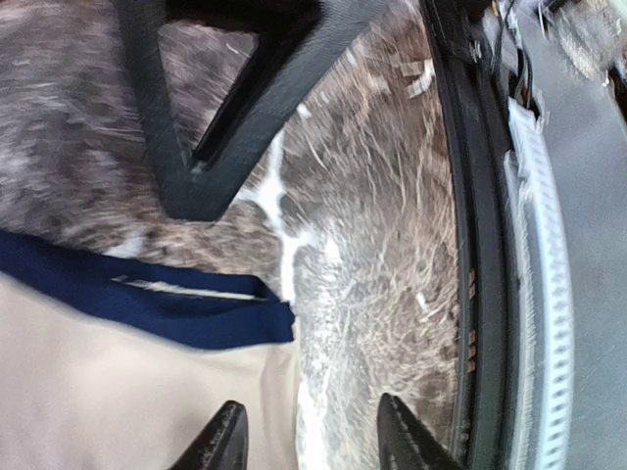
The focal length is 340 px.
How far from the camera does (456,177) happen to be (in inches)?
7.92

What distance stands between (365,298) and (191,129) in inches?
4.68

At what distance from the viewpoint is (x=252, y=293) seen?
14.1 cm

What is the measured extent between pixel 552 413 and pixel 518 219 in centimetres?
14.3

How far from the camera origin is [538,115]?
27.2 cm

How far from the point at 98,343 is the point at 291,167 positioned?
120mm

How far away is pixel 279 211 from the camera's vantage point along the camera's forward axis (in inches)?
6.18

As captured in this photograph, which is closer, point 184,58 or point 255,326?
point 255,326

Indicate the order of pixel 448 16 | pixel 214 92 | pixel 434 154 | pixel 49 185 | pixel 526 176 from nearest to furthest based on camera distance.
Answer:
1. pixel 49 185
2. pixel 214 92
3. pixel 434 154
4. pixel 526 176
5. pixel 448 16

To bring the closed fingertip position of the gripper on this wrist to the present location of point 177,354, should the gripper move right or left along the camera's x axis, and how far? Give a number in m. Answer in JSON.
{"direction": "left", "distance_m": 0.053}

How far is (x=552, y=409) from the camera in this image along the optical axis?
0.556ft

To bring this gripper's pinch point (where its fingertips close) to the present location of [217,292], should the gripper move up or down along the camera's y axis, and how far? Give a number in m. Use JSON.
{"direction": "up", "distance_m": 0.031}

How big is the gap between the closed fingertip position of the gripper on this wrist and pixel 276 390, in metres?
0.04

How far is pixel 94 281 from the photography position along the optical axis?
115mm

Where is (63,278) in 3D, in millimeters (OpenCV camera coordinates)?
(-97, 17, 110)

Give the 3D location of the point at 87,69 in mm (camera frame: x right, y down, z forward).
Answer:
(-124, -95, 147)

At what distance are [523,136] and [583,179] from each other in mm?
109

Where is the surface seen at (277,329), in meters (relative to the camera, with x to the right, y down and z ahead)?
(-0.012, 0.039, 0.138)

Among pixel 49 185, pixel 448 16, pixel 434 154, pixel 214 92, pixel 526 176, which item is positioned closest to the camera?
pixel 49 185

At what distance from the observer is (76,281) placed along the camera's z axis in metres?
0.11

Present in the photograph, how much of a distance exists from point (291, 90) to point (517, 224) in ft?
0.67

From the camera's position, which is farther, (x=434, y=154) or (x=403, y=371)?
(x=434, y=154)

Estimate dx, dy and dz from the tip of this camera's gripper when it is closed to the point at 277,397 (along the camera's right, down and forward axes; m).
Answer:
(-0.014, 0.014, 0.039)

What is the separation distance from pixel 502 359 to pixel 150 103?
8.43 inches

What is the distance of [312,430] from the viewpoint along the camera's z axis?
130 mm

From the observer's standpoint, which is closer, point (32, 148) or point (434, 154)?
point (32, 148)

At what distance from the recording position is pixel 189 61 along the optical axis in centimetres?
16.8
